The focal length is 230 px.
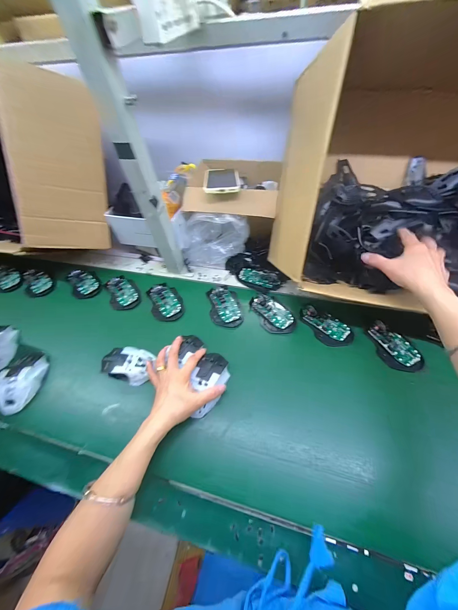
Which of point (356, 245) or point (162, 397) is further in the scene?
point (356, 245)

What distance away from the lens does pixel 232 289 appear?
55.6 cm

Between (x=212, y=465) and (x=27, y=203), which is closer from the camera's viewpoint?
(x=212, y=465)

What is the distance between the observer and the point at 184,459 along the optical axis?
36.4 centimetres

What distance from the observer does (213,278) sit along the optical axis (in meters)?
0.598

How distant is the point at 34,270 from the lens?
2.071 feet

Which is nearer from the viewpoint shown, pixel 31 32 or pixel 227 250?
pixel 227 250

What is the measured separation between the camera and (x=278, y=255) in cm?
49.8

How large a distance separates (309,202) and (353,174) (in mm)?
217

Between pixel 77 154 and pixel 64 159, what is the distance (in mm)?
36

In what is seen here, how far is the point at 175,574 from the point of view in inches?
30.70

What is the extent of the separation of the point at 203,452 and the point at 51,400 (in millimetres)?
314

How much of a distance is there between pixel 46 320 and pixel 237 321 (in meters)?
0.433

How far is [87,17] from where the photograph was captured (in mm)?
269

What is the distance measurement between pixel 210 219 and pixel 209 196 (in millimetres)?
62

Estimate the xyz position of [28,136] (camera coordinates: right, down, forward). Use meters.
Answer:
(-0.416, -0.351, 0.480)

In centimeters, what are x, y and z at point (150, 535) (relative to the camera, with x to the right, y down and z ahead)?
(-29.6, 86.3, 86.5)

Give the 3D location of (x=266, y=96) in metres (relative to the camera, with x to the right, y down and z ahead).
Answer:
(0.097, -0.541, 0.597)

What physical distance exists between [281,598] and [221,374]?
26.8 centimetres

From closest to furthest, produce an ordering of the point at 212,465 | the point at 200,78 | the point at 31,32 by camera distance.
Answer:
the point at 212,465 → the point at 200,78 → the point at 31,32

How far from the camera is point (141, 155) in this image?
0.394 m

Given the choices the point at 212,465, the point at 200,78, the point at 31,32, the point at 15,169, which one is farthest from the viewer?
the point at 31,32

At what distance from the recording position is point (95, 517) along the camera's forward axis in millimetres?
296
